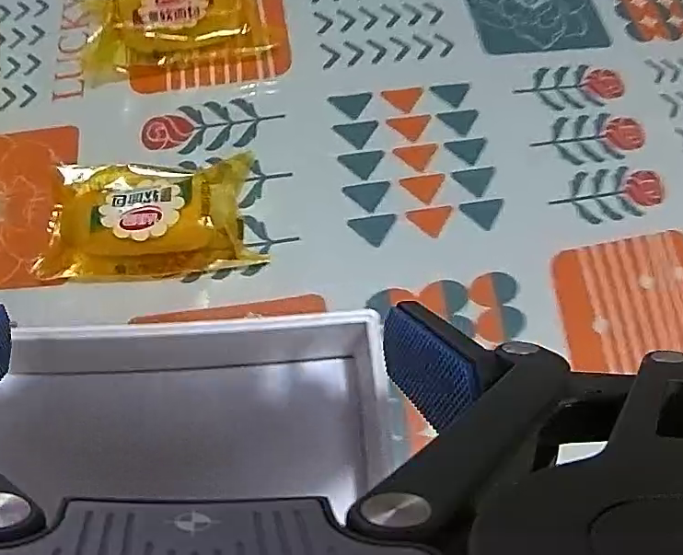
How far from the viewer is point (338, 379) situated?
1.067 feet

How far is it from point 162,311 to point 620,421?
291 millimetres

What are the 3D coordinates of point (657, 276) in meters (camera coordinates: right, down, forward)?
(0.186, 0.007, 0.372)

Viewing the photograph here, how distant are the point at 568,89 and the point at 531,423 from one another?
38.0cm

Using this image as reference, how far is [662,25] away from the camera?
44.6 centimetres

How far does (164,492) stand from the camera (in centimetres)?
30.1

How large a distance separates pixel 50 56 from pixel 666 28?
441mm

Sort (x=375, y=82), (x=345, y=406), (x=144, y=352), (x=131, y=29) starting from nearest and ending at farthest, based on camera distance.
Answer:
1. (x=144, y=352)
2. (x=345, y=406)
3. (x=131, y=29)
4. (x=375, y=82)

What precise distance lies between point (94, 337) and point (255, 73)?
20.7cm

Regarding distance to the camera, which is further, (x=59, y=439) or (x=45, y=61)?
(x=45, y=61)

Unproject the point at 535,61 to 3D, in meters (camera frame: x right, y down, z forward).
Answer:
(0.131, -0.135, 0.421)

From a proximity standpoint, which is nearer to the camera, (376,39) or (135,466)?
(135,466)

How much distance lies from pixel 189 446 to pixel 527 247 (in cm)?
20.6

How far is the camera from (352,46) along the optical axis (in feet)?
1.357

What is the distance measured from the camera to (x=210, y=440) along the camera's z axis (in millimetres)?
310

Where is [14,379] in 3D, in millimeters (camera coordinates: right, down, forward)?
(-157, 56, 308)

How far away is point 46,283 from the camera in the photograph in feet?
1.115

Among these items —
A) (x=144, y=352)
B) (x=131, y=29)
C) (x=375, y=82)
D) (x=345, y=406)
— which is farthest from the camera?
(x=375, y=82)

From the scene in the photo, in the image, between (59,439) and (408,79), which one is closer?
(59,439)

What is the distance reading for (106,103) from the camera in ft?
1.260

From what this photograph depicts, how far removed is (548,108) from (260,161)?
0.603 feet

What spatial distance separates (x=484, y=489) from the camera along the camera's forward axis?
72mm

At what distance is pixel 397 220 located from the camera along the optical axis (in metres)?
0.372
